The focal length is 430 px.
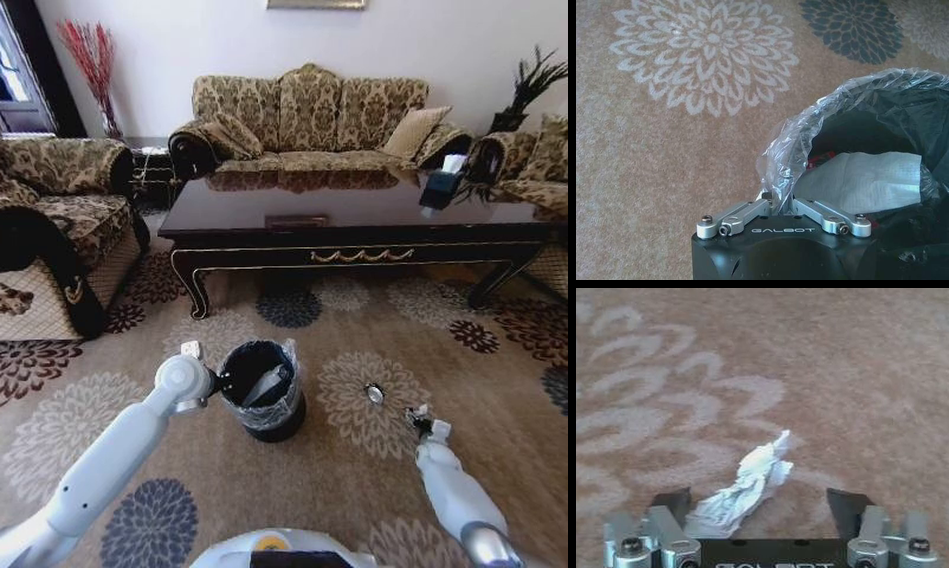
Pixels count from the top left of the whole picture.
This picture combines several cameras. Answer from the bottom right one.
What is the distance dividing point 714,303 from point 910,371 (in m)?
0.19

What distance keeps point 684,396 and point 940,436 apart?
0.575 ft

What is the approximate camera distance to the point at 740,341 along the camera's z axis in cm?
35.4

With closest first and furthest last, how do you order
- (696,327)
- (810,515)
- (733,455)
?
(810,515) < (733,455) < (696,327)

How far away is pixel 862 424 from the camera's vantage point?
11.53 inches

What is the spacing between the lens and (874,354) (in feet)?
1.21

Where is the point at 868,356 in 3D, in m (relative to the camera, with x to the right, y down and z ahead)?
(0.089, -0.061, 0.367)

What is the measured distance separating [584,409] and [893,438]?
19.9 centimetres

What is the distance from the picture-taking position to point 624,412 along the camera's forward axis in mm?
266

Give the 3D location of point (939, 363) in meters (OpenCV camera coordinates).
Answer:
(0.152, -0.056, 0.374)

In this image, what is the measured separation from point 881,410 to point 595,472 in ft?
0.64

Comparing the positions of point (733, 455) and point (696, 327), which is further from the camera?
point (696, 327)

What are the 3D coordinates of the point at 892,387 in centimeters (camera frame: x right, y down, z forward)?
(10.0, -3.2, 33.5)

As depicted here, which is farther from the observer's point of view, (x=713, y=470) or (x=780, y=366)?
(x=780, y=366)

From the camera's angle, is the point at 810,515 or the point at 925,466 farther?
the point at 925,466

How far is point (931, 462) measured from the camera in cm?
27.4

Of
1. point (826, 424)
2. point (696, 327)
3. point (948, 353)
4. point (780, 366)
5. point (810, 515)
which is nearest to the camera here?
point (810, 515)

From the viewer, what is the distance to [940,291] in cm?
51.3

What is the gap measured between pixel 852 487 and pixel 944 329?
260 mm

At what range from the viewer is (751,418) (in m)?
0.28

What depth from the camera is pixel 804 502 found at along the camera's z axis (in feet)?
0.76

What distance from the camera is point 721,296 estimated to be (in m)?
0.41

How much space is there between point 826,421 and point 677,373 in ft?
0.36
